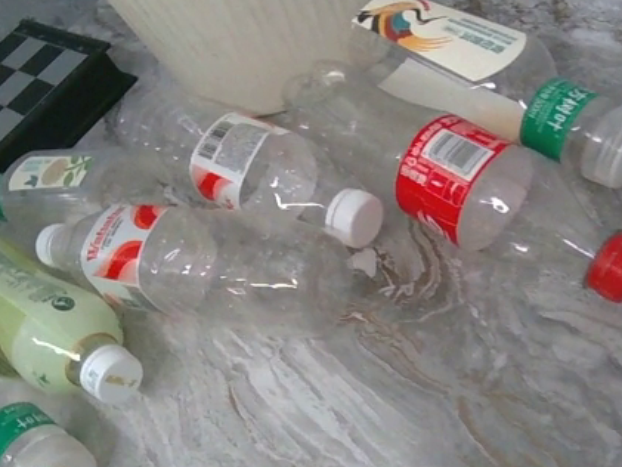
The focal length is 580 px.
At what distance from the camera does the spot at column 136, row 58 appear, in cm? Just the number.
60.7
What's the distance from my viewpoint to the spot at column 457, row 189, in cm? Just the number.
28.5
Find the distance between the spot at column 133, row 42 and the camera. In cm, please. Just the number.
63.1
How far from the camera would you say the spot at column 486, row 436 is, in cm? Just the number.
26.3
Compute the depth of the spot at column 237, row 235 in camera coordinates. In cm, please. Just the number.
31.9
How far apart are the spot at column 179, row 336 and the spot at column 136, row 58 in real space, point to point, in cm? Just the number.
34.8
